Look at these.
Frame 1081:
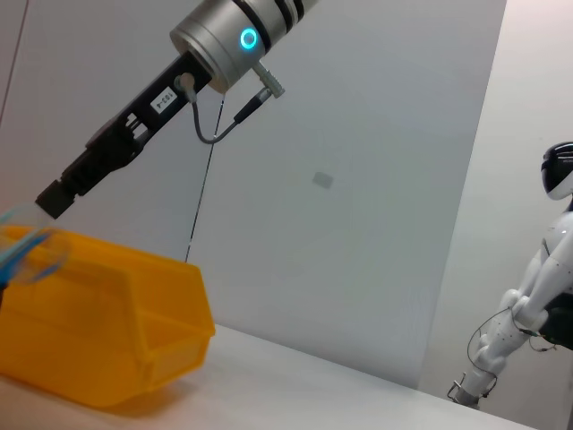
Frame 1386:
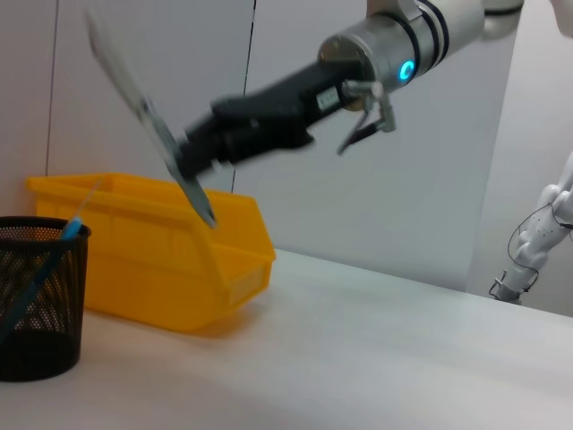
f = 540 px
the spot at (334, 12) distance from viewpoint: 84.3 centimeters
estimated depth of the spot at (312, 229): 90.0 centimeters
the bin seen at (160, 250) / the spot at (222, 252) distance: 12.2 centimeters
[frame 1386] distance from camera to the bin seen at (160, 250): 49.8 centimeters
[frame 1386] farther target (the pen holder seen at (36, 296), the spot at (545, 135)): the spot at (545, 135)
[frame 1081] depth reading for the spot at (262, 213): 87.2 centimeters
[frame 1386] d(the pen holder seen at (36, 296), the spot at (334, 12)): 64.0 centimeters
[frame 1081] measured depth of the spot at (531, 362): 227.1 centimeters
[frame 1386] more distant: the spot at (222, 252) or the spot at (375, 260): the spot at (375, 260)
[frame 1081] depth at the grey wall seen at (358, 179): 82.8 centimeters
